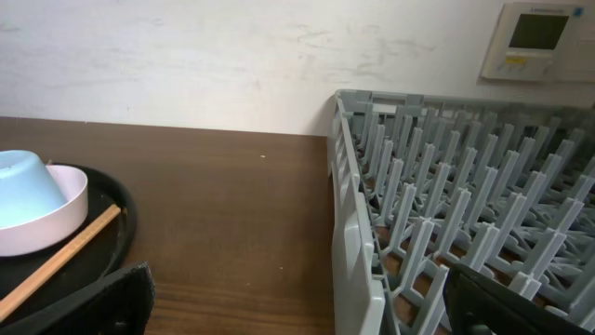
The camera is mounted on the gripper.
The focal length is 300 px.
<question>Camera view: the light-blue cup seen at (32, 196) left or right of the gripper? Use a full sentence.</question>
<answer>From the hand's current position, the light-blue cup seen at (32, 196) is to the left.</answer>
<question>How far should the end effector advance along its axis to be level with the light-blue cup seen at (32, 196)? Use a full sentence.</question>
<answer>The axial distance from the jaws to the light-blue cup seen at (32, 196) is 0.189 metres.</answer>
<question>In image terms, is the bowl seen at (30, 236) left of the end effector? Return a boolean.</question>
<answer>True</answer>
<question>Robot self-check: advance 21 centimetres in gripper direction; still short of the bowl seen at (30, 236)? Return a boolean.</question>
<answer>False</answer>
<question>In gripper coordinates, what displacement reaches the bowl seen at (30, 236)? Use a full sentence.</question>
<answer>The hand-frame displacement from the fingertips to the bowl seen at (30, 236) is 0.265 metres to the left, 0.117 metres down and 0.168 metres forward.</answer>
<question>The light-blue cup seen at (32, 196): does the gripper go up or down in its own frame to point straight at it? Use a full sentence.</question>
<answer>In the tool frame, the vertical direction toward the light-blue cup seen at (32, 196) is down.</answer>
